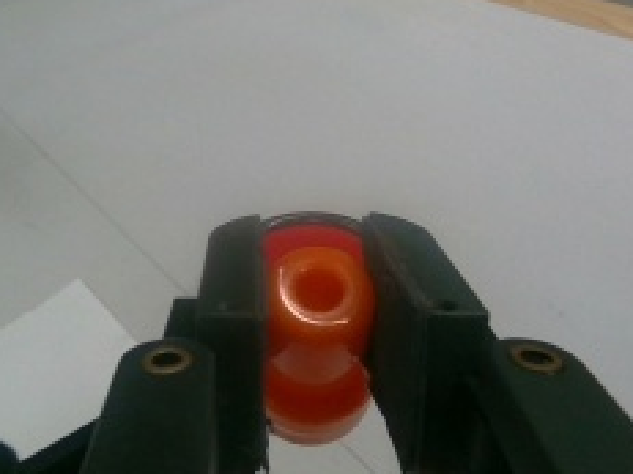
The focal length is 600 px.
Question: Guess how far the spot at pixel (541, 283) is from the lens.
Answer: Roughly 218 millimetres.

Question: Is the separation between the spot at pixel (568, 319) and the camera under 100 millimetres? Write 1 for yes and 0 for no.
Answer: 0

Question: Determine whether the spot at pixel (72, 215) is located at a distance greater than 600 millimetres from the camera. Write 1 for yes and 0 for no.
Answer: 0

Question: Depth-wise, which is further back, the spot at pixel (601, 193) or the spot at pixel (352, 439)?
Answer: The spot at pixel (601, 193).

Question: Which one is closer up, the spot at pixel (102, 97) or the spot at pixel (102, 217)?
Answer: The spot at pixel (102, 217).

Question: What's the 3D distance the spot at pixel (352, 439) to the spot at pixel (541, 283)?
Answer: Roughly 92 millimetres.

